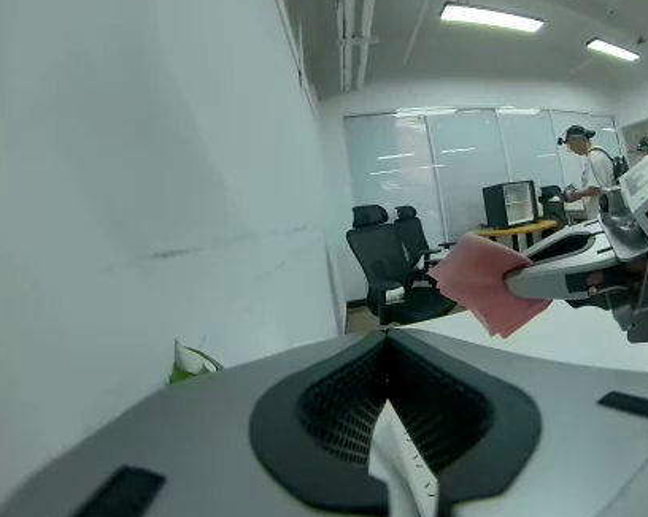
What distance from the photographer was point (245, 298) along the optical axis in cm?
52.1

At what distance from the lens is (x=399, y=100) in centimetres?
251.7

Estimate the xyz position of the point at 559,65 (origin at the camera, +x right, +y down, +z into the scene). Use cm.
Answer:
(377.6, -313.8, 190.9)

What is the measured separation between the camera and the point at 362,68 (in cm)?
209.2

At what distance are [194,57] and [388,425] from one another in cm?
71.6

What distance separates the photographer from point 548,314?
475 mm

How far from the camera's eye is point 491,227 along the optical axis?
2.256 metres

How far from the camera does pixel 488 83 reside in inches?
90.10

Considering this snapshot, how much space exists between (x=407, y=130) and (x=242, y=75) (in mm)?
2655

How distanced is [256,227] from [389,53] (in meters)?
3.200

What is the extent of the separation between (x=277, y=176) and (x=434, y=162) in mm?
2538

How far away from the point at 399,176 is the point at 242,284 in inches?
105.49

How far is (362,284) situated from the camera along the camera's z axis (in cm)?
298.0

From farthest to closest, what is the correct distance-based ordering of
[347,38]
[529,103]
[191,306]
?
1. [529,103]
2. [347,38]
3. [191,306]

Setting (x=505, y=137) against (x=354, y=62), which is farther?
(x=505, y=137)

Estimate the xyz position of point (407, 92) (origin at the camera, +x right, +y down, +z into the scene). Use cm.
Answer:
(100.3, -213.9, 248.3)

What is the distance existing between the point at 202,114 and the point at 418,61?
11.085 ft

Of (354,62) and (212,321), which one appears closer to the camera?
(212,321)

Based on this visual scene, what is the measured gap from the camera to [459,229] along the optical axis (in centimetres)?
275.7

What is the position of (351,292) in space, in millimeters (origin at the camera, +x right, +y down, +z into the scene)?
(340, 434, 3015)

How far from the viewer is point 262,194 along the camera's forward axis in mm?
700

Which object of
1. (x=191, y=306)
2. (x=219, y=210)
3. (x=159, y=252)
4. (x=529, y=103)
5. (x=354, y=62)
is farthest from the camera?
(x=529, y=103)

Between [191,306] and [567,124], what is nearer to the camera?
[191,306]
